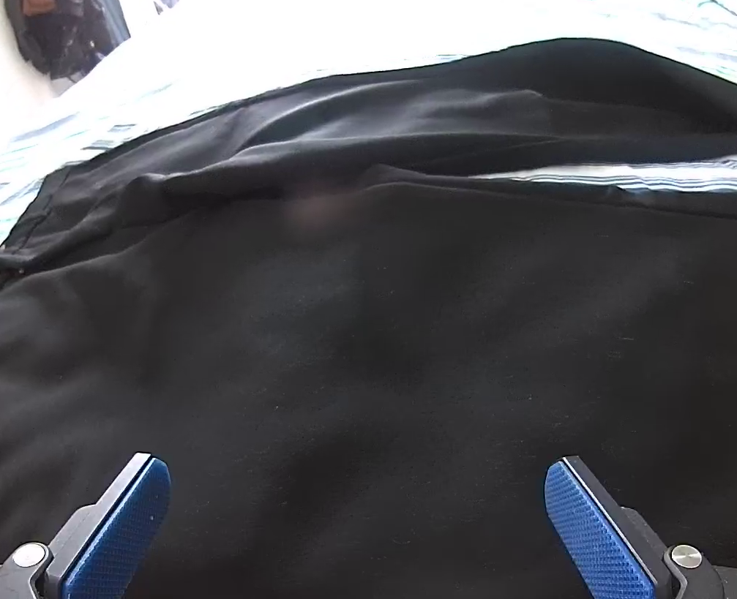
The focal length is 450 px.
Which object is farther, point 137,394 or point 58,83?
point 58,83

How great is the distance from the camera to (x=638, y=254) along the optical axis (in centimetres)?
15.9

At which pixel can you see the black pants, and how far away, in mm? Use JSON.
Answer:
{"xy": [397, 344], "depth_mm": 149}

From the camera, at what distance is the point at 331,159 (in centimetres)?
21.4

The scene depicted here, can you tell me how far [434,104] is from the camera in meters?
0.282

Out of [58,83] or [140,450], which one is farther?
[58,83]

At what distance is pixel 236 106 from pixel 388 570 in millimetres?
371

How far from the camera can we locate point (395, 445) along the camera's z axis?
0.125 metres

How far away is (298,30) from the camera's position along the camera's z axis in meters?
0.549

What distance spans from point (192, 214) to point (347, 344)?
11.9cm

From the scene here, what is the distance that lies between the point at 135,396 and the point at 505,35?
47.6 cm

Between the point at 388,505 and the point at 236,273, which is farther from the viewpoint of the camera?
the point at 236,273

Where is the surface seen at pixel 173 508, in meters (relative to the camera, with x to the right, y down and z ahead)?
(-0.060, 0.063, 0.119)

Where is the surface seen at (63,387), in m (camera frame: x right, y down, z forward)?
(-0.126, 0.035, 0.154)

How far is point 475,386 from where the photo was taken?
13.4cm

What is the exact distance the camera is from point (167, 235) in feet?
0.679

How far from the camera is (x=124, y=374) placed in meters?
0.155

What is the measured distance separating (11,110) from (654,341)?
2.356 m
